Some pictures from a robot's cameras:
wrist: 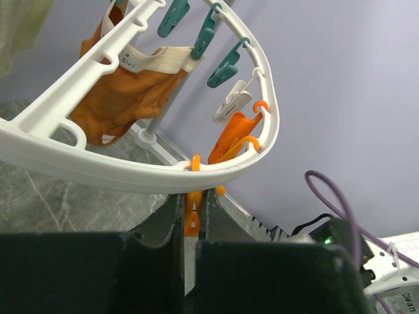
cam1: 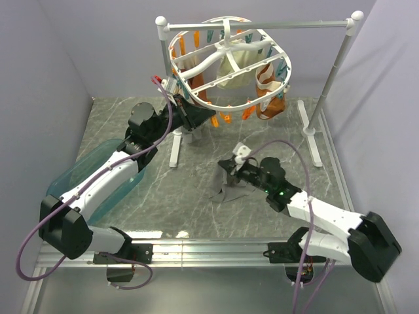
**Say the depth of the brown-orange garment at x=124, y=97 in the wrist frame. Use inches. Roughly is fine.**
14 in

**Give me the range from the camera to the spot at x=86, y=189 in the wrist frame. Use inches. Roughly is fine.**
21 in

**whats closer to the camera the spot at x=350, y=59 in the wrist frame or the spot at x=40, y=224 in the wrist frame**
the spot at x=40, y=224 in the wrist frame

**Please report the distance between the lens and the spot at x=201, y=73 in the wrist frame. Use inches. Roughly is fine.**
29 in

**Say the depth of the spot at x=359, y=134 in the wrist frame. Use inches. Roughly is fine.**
25 in

